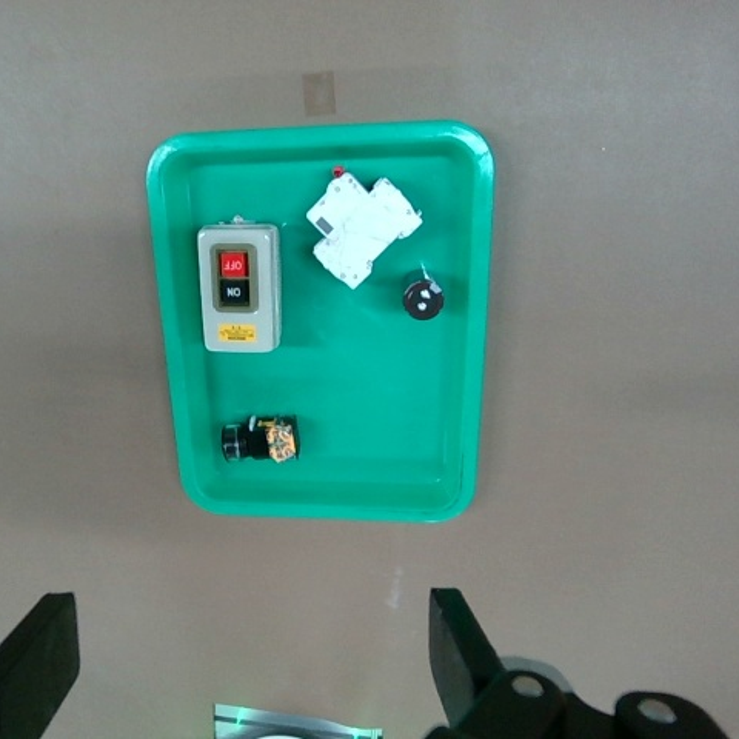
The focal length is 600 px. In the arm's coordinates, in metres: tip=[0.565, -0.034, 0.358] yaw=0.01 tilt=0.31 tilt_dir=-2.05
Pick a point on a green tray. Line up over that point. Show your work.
Green tray: at (379, 385)
Going straight down, the gripper lands at: (344, 297)
Error right in the picture ≈ 0.031 m
Error up in the picture ≈ -0.078 m
Picture right, in the arm's axes = (cos(yaw), sin(yaw)) = (cos(0.01), sin(0.01)) = (1.000, 0.010)
Picture up, in the arm's axes = (-sin(yaw), cos(yaw)) = (-0.010, 1.000)
Move = error right × picture right + error up × picture up = 0.031 × (1.000, 0.010) + (-0.078) × (-0.010, 1.000) = (0.032, -0.078) m
New position = tip + move = (0.565, -0.034) + (0.032, -0.078) = (0.597, -0.112) m
Distance to move = √(0.032² + (-0.078)²) = 0.084 m
Lined up before moving (within 0.02 m)? 0.084 ≥ 0.02, so no
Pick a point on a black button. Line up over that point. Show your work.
Black button: at (233, 288)
Going straight down, the gripper lands at: (344, 297)
Error right in the picture ≈ -0.082 m
Error up in the picture ≈ 0.018 m
Picture right, in the arm's axes = (cos(yaw), sin(yaw)) = (cos(0.01), sin(0.01)) = (1.000, 0.010)
Picture up, in the arm's axes = (-sin(yaw), cos(yaw)) = (-0.010, 1.000)
Move = error right × picture right + error up × picture up = -0.082 × (1.000, 0.010) + 0.018 × (-0.010, 1.000) = (-0.082, 0.017) m
New position = tip + move = (0.565, -0.034) + (-0.082, 0.017) = (0.483, -0.017) m
Distance to move = √((-0.082)² + 0.017²) = 0.084 m
Lined up before moving (within 0.02 m)? 0.084 ≥ 0.02, so no
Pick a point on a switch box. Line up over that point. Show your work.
Switch box: at (236, 253)
Going straight down, the gripper lands at: (344, 297)
Error right in the picture ≈ -0.079 m
Error up in the picture ≈ 0.045 m
Picture right, in the arm's axes = (cos(yaw), sin(yaw)) = (cos(0.01), sin(0.01)) = (1.000, 0.010)
Picture up, in the arm's axes = (-sin(yaw), cos(yaw)) = (-0.010, 1.000)
Move = error right × picture right + error up × picture up = -0.079 × (1.000, 0.010) + 0.045 × (-0.010, 1.000) = (-0.079, 0.044) m
New position = tip + move = (0.565, -0.034) + (-0.079, 0.044) = (0.486, 0.010) m
Distance to move = √((-0.079)² + 0.044²) = 0.090 m
Lined up before moving (within 0.02 m)? 0.090 ≥ 0.02, so no
